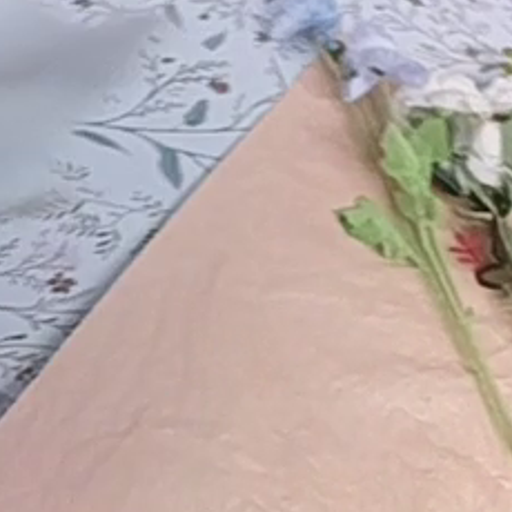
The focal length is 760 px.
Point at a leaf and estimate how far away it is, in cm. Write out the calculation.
Location: (366, 221)
Edge pixels: (349, 208), (415, 261)
Size in the image = sqrt((415 - 349)^2 + (261 - 208)^2) = 85 px
Real size: about 5.6 cm
Distance from the camera = focal length * real size / size in the image = 760 * 5.6 / 85 = 50.1 cm
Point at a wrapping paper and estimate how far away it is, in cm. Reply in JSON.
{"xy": [257, 455], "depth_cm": 38.5}
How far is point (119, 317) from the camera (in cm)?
40.7
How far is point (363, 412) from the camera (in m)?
0.424
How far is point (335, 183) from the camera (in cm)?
51.4
